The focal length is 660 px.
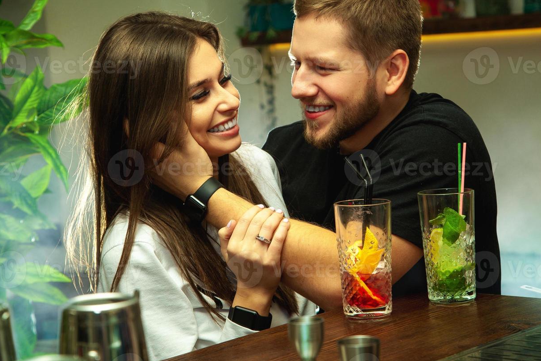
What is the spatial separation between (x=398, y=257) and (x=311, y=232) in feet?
0.59

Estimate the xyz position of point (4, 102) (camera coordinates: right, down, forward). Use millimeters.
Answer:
(-985, -289, 2465)

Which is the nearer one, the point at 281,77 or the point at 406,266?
the point at 406,266

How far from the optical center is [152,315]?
1.31 meters

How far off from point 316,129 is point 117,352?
1177 mm

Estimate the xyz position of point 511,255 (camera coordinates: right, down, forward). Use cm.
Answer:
(130, 41, 357)

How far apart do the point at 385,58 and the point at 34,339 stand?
1.71m

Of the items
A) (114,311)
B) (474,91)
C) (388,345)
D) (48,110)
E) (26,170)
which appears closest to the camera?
(114,311)

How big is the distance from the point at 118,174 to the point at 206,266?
299 mm

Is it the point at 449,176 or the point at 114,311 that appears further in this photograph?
the point at 449,176

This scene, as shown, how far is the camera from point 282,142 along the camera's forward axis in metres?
2.04

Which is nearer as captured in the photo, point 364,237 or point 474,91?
point 364,237

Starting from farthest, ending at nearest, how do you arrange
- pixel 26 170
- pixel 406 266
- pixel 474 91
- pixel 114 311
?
pixel 474 91, pixel 26 170, pixel 406 266, pixel 114 311

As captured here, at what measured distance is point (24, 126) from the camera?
2.47 m

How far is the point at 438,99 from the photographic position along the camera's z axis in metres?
1.70

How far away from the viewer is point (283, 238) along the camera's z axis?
52.1 inches

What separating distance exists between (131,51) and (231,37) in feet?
8.35

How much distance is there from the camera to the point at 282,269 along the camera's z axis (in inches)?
53.5

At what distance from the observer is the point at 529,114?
3454 millimetres

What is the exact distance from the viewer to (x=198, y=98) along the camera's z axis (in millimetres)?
1531

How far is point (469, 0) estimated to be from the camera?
345 cm

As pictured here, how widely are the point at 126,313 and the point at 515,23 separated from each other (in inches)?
121

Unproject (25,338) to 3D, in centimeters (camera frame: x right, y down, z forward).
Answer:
(-92, 59, 249)
